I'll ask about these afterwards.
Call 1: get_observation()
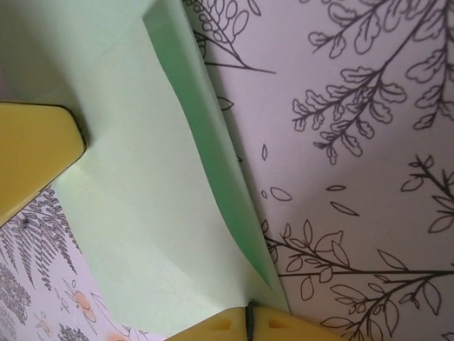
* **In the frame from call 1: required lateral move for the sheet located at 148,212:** left
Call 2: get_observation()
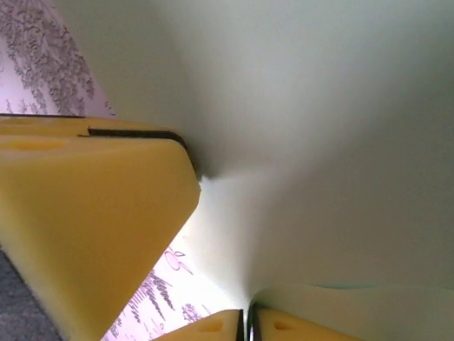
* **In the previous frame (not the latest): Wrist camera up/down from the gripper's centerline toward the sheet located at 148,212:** up
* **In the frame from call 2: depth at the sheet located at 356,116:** 2 inches
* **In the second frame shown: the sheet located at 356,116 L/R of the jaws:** right
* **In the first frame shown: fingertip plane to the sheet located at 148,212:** 1 inch
